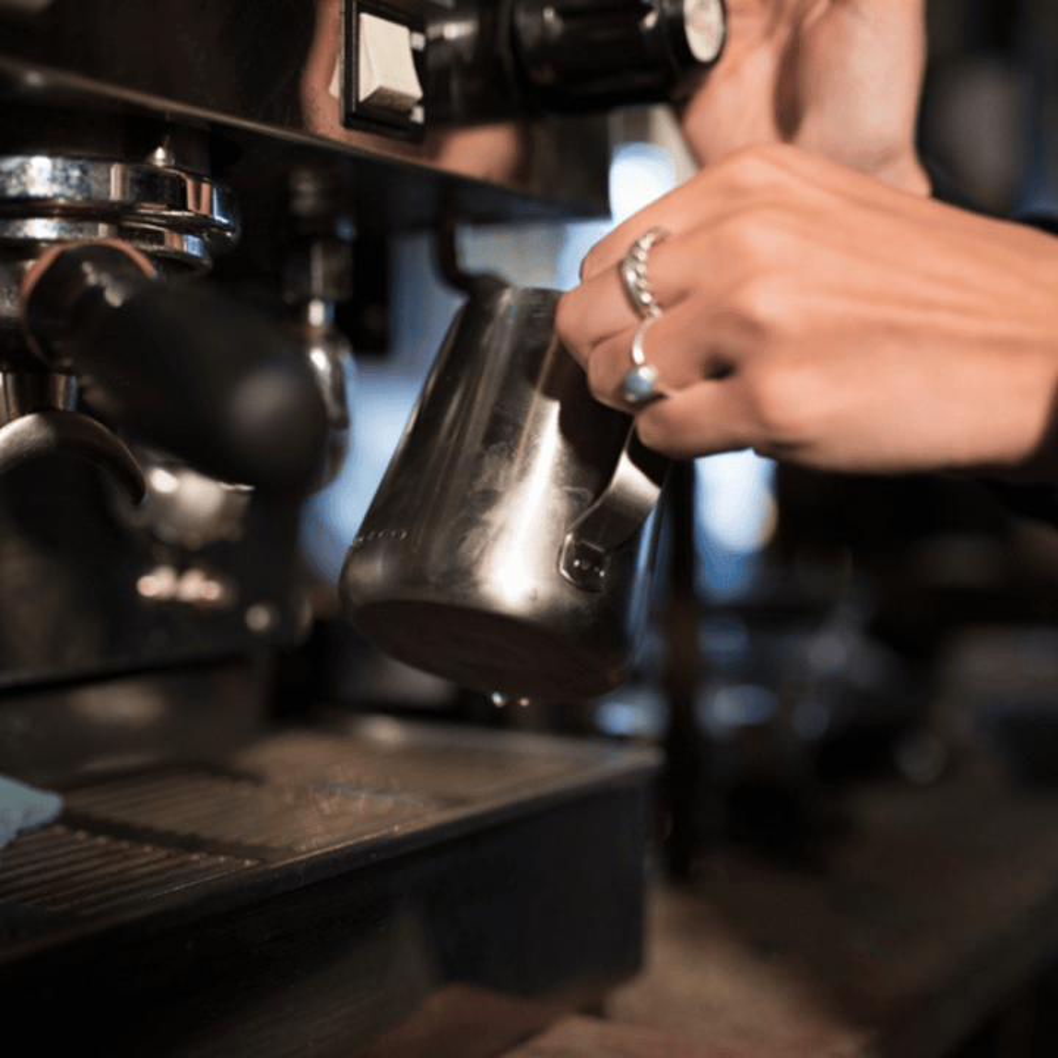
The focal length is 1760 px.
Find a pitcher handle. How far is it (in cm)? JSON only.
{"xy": [613, 515], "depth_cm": 48.1}
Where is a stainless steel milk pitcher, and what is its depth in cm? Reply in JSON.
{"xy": [509, 517], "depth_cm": 47.8}
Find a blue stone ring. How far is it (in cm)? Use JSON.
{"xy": [641, 371], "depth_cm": 45.1}
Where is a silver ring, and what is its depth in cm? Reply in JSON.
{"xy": [639, 274], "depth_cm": 45.4}
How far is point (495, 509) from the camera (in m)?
0.48
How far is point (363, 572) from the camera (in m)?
0.48
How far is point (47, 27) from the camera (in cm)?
43.5
